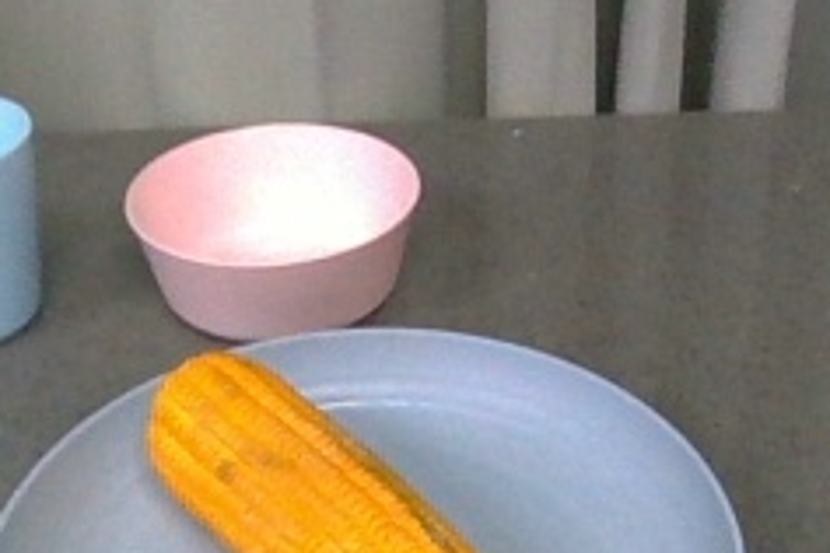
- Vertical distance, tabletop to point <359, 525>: 5 centimeters
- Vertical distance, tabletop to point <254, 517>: 4 centimeters
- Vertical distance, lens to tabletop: 30 centimeters
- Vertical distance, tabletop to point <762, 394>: 0 centimeters
